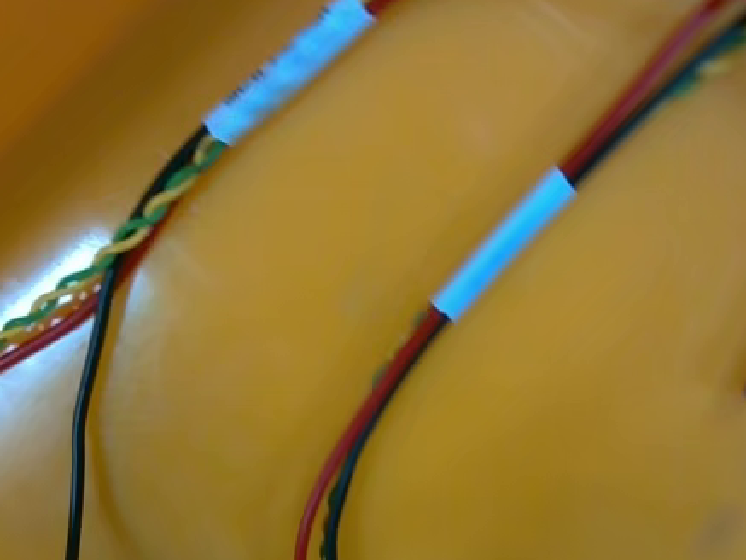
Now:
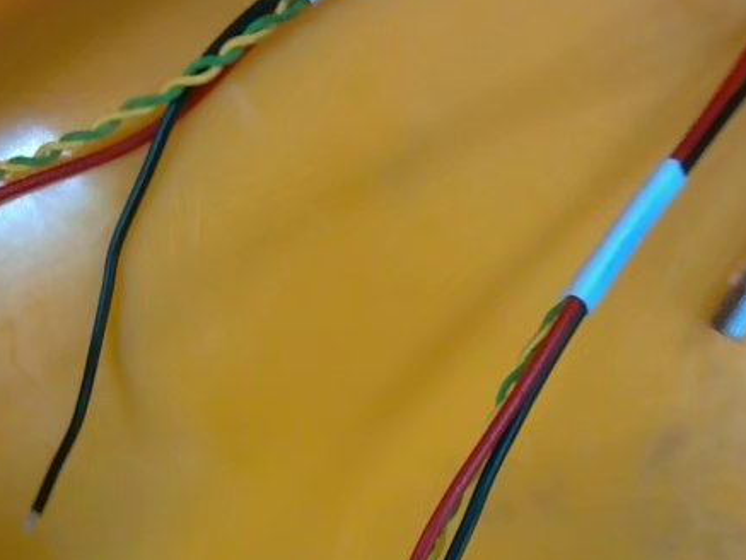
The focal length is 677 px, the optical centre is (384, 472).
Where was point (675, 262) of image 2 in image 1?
[689, 336]
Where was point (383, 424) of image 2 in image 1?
[391, 555]
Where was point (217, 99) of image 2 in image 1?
[154, 257]
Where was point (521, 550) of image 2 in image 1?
out of view
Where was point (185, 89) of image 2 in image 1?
[117, 256]
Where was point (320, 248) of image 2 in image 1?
[288, 388]
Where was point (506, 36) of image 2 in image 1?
[447, 135]
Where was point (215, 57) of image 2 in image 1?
[141, 218]
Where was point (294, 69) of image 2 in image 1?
[226, 213]
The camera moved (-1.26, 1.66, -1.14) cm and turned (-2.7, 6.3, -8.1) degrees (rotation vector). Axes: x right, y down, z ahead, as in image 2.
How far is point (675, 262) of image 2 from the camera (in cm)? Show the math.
Same point in image 1: (689, 336)
Lens distortion: small
Corrected for the turn = (689, 336) rotated by (2.7, -6.3, 8.1) degrees = (623, 347)
Disparity in y = 347 - 262 = 85 px
Pixels from centre = 347 - 472 = -125 px
Depth = (focal length * move down - pixels from centre * move ahead) / disparity = (677 * 1.66 - (-125) * (-1.14)) / 85 = (1123.82 - 142.5) / 85 = 981.32 / 85 = 11.5 cm
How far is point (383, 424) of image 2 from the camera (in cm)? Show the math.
Same point in image 1: (391, 555)
Lens distortion: small
Corrected for the turn = (391, 555) rotated by (2.7, -6.3, 8.1) degrees = (307, 518)
Disparity in y = 518 - 424 = 94 px
Pixels from centre = 518 - 472 = 46 px
Depth = (focal length * move down - pixels from centre * move ahead) / disparity = (677 * 1.66 - 46 * (-1.14)) / 94 = (1123.82 - (-52.44)) / 94 = 1176.26 / 94 = 12.5 cm
